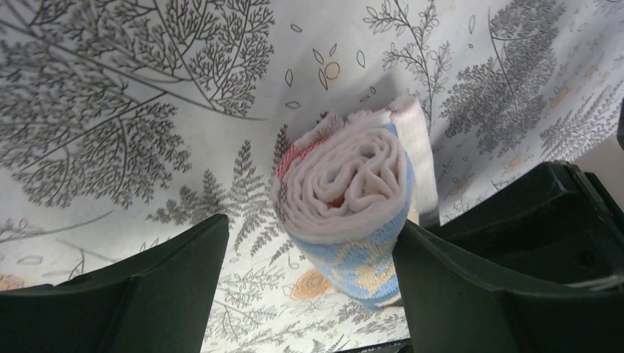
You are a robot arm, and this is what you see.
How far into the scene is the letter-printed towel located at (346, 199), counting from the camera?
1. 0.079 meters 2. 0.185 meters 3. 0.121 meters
3
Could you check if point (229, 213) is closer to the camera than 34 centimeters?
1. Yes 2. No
1
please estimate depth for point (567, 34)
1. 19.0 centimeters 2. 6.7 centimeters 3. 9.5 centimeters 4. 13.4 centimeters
1
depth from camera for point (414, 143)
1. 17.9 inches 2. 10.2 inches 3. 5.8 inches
3
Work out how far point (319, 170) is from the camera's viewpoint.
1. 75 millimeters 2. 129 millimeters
2
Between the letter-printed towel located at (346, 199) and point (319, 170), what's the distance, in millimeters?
17 millimeters
